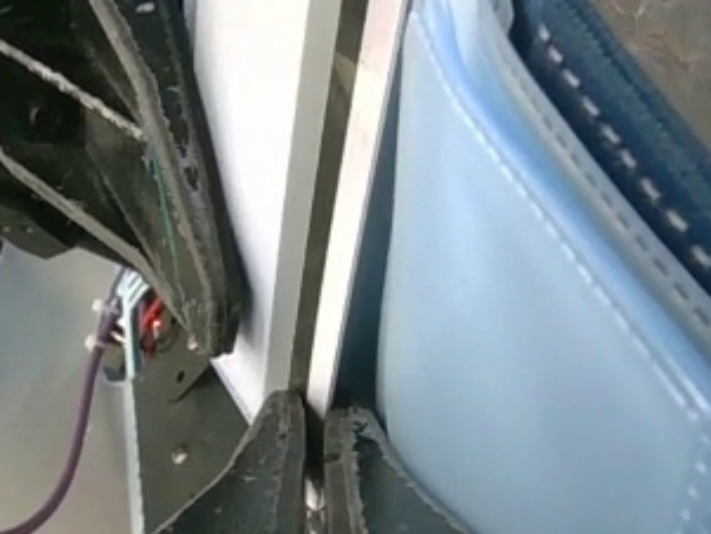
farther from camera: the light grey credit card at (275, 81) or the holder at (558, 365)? the light grey credit card
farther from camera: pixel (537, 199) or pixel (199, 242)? pixel (199, 242)
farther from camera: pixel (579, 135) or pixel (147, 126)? pixel (147, 126)
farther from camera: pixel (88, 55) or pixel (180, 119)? pixel (88, 55)
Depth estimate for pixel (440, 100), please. 0.10 m
